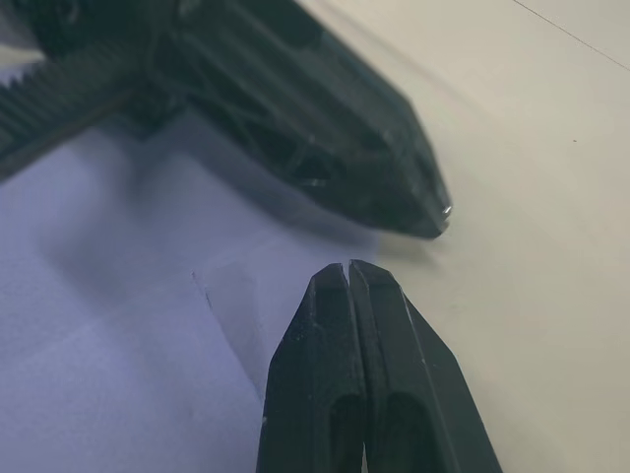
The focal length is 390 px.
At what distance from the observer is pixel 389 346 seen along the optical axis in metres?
0.063

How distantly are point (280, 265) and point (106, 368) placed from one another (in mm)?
48

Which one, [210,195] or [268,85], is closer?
[268,85]

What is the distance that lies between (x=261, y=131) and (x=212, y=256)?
0.039m

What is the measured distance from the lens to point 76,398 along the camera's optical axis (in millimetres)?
84

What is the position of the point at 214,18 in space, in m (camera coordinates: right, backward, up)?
(-0.020, -0.074, 0.042)

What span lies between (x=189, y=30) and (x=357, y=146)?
4.1 centimetres

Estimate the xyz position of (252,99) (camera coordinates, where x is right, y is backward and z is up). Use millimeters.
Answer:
(-13, -79, 28)

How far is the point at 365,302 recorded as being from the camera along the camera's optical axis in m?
0.072

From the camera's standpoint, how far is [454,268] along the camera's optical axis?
112mm

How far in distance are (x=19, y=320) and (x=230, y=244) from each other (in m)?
0.053

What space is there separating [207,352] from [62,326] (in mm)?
36

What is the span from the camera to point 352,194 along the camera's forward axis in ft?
0.304

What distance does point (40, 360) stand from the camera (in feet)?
0.287

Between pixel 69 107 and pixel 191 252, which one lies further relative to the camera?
pixel 191 252

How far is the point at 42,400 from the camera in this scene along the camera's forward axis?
0.083 m

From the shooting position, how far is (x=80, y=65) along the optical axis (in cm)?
7.5

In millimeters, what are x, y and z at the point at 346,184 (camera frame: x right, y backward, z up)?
(7, -90, 11)

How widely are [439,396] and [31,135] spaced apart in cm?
8.2

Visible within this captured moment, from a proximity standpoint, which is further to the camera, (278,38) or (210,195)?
(210,195)

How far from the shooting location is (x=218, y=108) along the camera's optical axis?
0.083m
